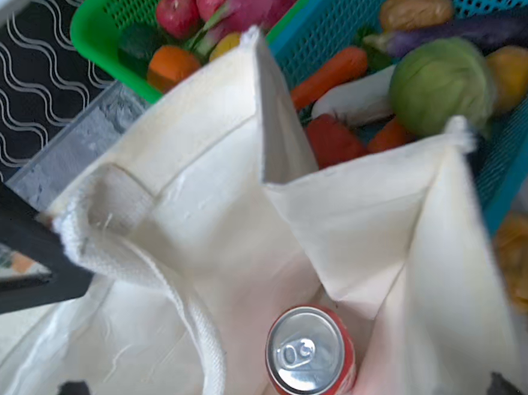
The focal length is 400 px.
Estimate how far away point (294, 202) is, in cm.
14.5
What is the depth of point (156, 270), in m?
0.18
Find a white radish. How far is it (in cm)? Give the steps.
Location: (350, 97)
Edge pixels: (349, 83), (365, 125)
Size in the image = √((365 − 349)² + (125 − 83)²) = 45 px
Physical size ≈ 4.7 cm
Distance from the camera = focal length × physical size ÷ size in the image = 400 × 4.7 ÷ 45 = 41.8 cm
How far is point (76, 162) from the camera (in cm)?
53.1
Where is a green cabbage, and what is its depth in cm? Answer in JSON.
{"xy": [440, 85], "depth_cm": 35.9}
